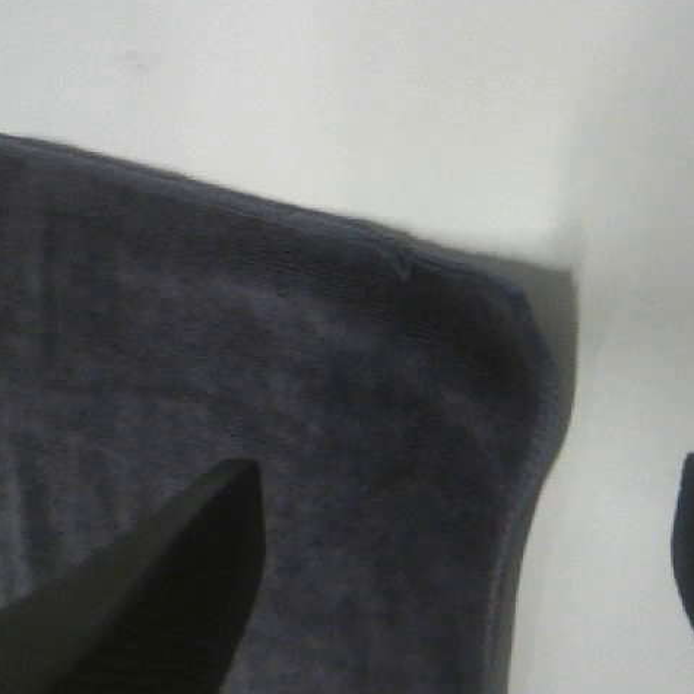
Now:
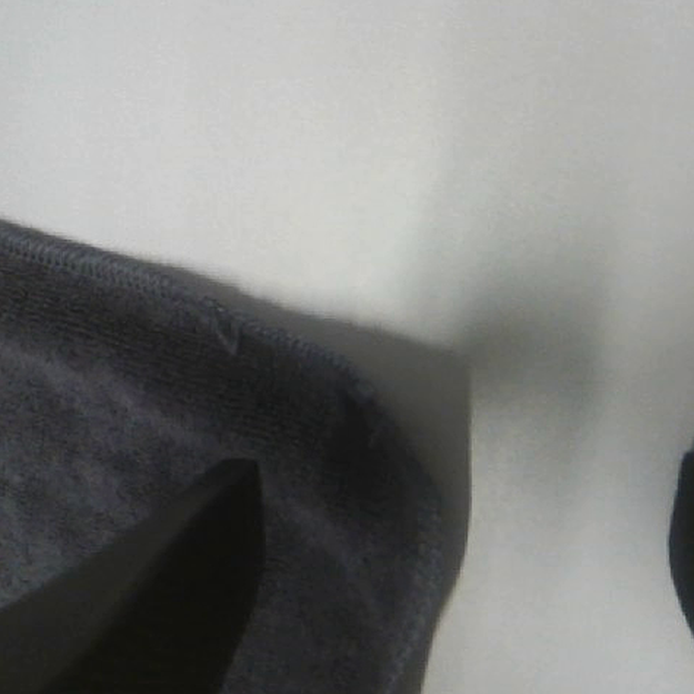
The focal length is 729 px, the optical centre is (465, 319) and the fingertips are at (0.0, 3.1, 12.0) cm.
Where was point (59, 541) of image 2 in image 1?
[240, 437]
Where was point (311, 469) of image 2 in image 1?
[460, 361]
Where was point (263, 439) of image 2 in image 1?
[426, 339]
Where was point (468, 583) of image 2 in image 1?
[571, 446]
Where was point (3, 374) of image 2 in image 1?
[214, 306]
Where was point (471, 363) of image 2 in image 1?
[581, 280]
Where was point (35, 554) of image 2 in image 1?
[216, 451]
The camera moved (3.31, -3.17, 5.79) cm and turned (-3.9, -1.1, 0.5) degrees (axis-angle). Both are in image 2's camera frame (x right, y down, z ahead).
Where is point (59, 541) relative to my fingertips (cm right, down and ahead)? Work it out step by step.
Same point in image 1: (240, 437)
Lens distortion: small
Without the rotation = (240, 437) rotated by (3.9, 1.1, -0.5) degrees = (258, 388)
Shift in x = 258 - 59 = 199 px
Pixels from centre = 258 - 465 = -207 px
Depth = (focal length * move right - pixels from centre * move ahead) / shift = (729 * 3.31 - (-207) * 5.79) / 199 = (2412.99 - (-1198.53)) / 199 = 3611.52 / 199 = 18.1 cm
Right of the camera ≈ -9.9 cm
Down from the camera ≈ 5.4 cm
From the fingertips = (right, down, depth) - fingertips = (-9.9, 5.4, 18.1) - (0.0, 3.1, 12.0) = (-9.9, 2.3, 6.1) cm
Between the fingers? no
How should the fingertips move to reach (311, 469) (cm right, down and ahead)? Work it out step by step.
Same point in image 1: (460, 361)
Lens distortion: small
Without the rotation = (460, 361) rotated by (3.9, 1.1, -0.5) degrees = (474, 311)
Shift in x = 474 - 311 = 163 px
Pixels from centre = 474 - 465 = 9 px
Depth = (focal length * move right - pixels from centre * move ahead) / shift = (729 * 3.31 - 9 * 5.79) / 163 = (2412.99 - 52.11) / 163 = 2360.88 / 163 = 14.5 cm
Right of the camera = (x - centre x) * depth / focal length = (311 - 465) * 14.5 / 729 = -3.1 cm
Down from the camera = (y - centre y) * depth / focal length = (469 - 319) * 14.5 / 729 = 3.0 cm
From the fingertips = (right, down, depth) - fingertips = (-3.1, 3.0, 14.5) - (0.0, 3.1, 12.0) = (-3.1, -0.1, 2.5) cm
Between the fingers? no
